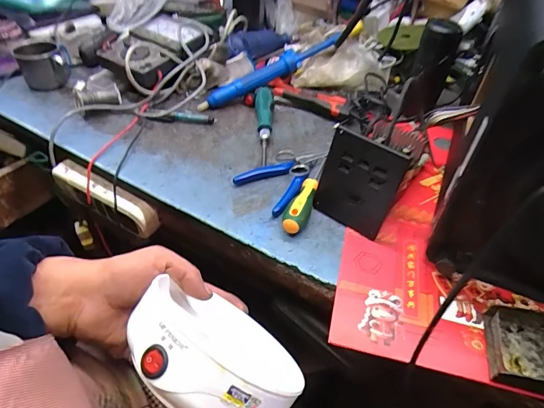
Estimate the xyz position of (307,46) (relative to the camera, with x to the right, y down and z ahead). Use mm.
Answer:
(63, -280, 680)

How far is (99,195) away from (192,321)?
26.8 cm

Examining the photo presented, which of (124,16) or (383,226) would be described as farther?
(124,16)

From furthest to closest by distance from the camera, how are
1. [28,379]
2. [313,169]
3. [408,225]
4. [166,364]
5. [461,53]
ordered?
[461,53] → [313,169] → [408,225] → [166,364] → [28,379]

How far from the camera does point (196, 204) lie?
19.29 inches

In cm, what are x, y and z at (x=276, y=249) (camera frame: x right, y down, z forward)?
(0.5, 5.3, 44.4)

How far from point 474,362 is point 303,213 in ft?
0.731

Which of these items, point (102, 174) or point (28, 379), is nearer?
point (28, 379)

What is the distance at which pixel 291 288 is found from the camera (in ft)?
1.605

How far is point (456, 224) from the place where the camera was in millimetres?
397

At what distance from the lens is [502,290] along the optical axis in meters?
0.414

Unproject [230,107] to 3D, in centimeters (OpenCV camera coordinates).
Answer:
(-7.0, -16.3, 64.8)

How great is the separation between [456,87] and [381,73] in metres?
0.175

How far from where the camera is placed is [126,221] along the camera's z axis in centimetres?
53.6

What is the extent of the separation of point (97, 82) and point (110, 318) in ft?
1.405

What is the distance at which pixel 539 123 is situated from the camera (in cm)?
28.7

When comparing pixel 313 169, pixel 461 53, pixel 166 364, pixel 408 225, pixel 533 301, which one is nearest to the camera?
pixel 166 364

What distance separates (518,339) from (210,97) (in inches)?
21.14

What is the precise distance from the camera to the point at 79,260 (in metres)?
0.353

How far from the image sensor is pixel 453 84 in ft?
2.447

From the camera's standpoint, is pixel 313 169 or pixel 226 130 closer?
pixel 313 169

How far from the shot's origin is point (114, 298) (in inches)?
13.55

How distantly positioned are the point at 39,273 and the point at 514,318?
1.464 ft
